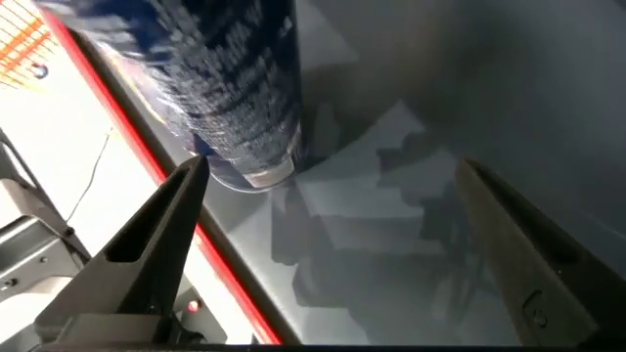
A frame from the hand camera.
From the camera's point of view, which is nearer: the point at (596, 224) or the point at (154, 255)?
The point at (154, 255)
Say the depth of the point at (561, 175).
20.1 centimetres
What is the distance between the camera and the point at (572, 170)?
20.1 centimetres
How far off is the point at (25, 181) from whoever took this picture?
37.3 centimetres
